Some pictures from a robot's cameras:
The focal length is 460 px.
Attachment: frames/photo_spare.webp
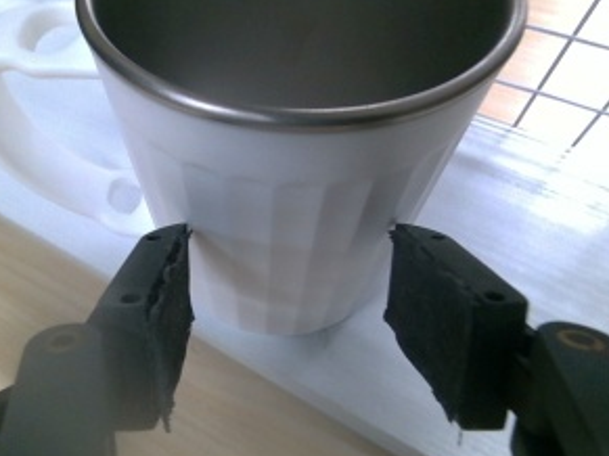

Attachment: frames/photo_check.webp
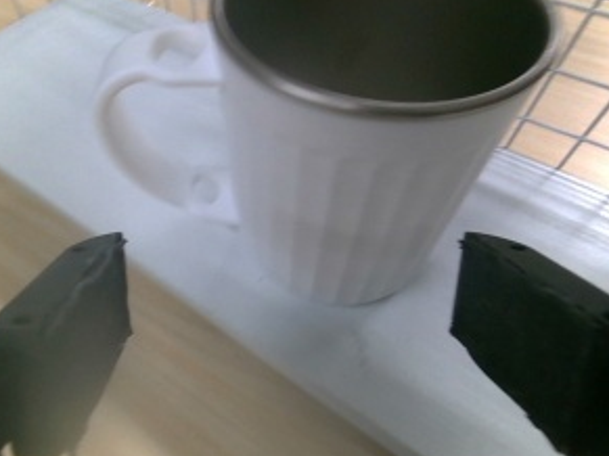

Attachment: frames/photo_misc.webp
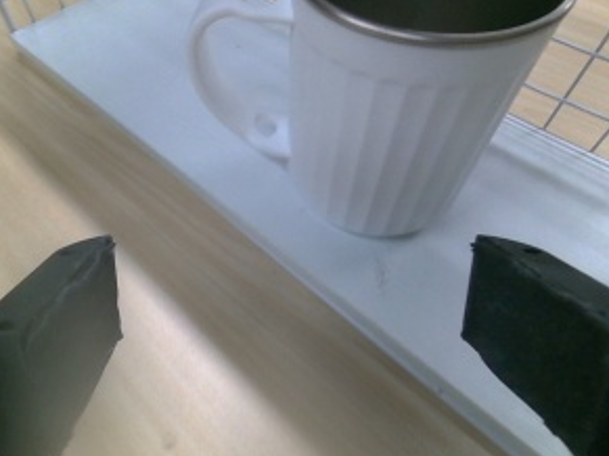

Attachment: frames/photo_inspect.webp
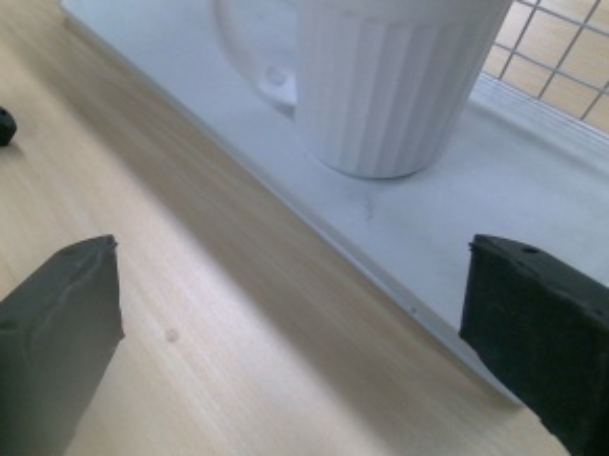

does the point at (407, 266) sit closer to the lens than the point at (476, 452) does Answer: no
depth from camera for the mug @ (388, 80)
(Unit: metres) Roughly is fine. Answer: 0.18 metres
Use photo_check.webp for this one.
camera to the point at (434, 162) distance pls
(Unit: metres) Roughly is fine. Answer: 0.11 metres
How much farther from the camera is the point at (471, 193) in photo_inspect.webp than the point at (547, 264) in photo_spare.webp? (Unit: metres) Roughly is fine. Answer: 0.05 metres
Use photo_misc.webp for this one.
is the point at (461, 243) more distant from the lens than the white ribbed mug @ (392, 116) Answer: yes
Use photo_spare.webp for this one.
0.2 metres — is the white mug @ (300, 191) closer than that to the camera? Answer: yes
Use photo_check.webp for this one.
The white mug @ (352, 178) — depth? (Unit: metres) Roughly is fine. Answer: 0.11 metres
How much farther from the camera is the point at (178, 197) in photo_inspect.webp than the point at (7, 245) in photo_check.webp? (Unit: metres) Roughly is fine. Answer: 0.04 metres
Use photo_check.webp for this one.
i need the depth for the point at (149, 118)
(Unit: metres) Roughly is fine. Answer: 0.24 metres
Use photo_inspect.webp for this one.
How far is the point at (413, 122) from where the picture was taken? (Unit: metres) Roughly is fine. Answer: 0.20 metres
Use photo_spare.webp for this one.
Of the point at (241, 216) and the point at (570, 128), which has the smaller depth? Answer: the point at (241, 216)
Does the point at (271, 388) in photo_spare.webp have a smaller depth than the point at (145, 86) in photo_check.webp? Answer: yes
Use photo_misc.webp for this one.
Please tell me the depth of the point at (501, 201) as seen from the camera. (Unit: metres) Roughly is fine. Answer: 0.23 metres
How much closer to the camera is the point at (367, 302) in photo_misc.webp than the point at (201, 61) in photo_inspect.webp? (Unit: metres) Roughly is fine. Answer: 0.10 metres
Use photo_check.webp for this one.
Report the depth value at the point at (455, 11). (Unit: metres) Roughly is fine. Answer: 0.14 metres
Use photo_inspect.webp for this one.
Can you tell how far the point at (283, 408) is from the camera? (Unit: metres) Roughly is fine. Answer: 0.18 metres
